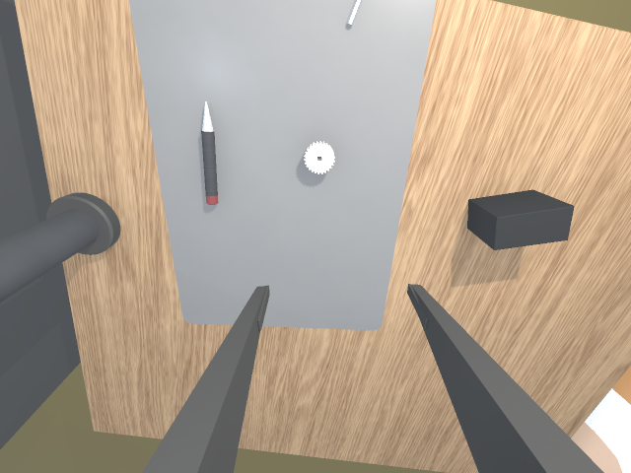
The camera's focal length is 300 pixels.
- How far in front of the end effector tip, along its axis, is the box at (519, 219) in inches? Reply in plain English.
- Approx. 8.4 in.
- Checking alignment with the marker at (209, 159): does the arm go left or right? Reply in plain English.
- My answer: left.
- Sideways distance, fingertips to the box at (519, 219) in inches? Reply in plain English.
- Best guess: 9.1 in right.
